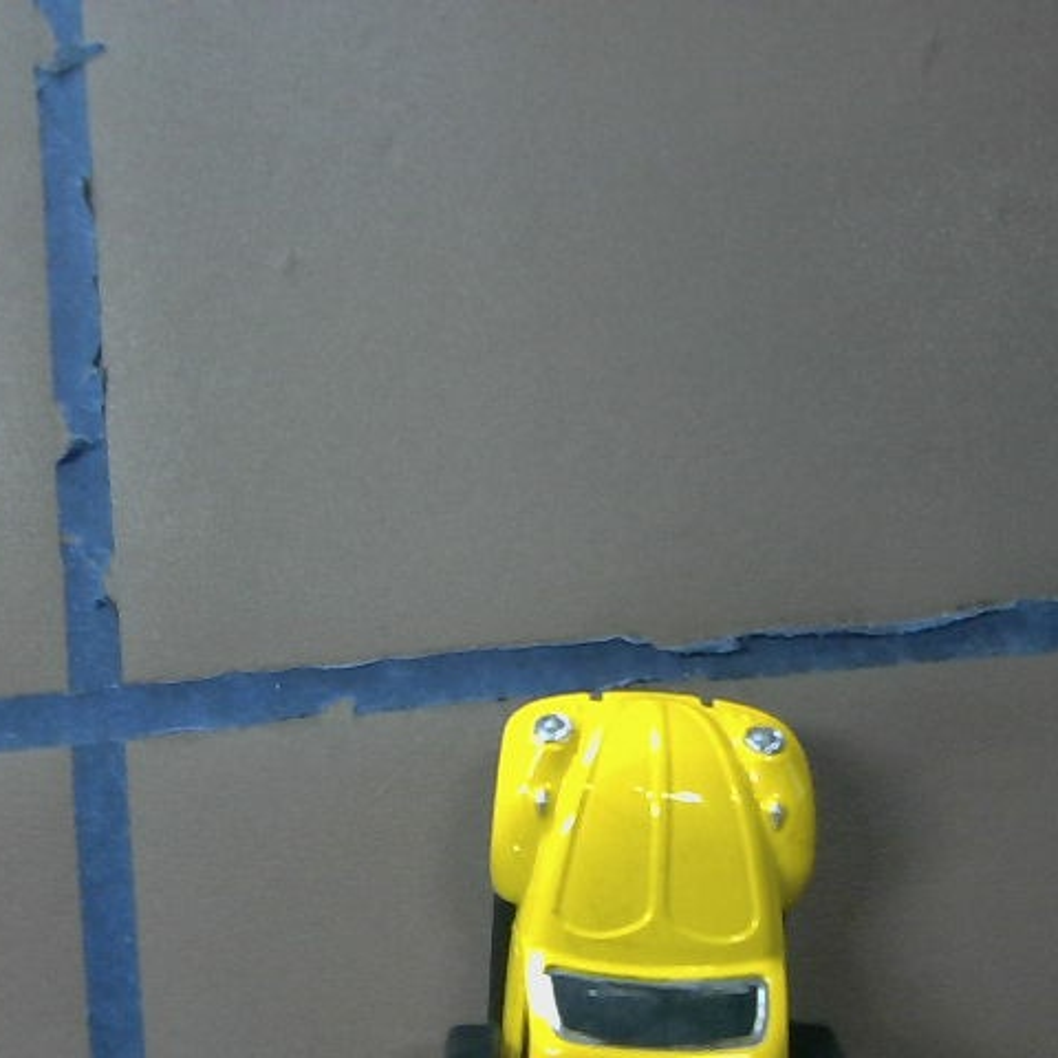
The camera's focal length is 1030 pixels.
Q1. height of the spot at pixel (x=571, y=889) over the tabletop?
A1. around 43 millimeters

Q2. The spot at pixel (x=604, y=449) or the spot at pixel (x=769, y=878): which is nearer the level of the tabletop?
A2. the spot at pixel (x=604, y=449)

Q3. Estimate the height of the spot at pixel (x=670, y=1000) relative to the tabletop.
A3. around 49 millimeters

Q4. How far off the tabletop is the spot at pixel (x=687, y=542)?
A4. around 0 millimeters

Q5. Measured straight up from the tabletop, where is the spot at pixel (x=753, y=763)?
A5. around 31 millimeters

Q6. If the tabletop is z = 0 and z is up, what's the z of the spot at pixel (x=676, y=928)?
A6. around 45 millimeters

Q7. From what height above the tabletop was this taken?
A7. around 183 millimeters

